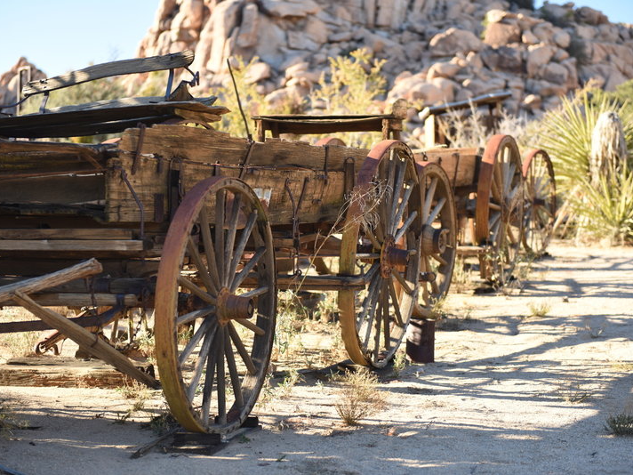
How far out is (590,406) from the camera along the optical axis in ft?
13.7

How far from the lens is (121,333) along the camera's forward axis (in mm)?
6244

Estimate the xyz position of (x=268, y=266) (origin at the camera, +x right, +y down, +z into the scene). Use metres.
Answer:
(-0.25, 0.15, 3.82)

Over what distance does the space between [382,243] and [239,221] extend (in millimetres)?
1586

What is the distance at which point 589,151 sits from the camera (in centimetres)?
1209

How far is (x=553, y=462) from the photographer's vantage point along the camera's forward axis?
10.6ft

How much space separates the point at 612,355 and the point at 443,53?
38.8 metres

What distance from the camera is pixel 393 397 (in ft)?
14.6

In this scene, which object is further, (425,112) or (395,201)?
(425,112)

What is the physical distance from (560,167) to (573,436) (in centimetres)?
928

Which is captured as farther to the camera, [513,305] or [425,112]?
[425,112]

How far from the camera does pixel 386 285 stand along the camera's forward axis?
16.7 ft

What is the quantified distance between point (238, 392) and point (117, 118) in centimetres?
155

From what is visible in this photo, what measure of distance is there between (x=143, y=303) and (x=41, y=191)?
65 centimetres

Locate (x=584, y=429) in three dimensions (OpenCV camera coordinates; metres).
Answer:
(1.36, 0.97, 3.75)

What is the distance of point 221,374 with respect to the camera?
136 inches

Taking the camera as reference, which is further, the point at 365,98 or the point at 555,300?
the point at 365,98

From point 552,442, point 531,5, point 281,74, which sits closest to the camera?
point 552,442

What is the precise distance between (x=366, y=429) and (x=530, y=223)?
6.13m

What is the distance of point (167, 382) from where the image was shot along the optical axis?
9.65ft

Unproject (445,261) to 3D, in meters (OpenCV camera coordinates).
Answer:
(1.12, 0.21, 6.40)

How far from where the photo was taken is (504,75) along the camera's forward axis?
4052 cm

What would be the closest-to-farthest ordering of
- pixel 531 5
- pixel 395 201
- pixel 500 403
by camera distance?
pixel 500 403 → pixel 395 201 → pixel 531 5
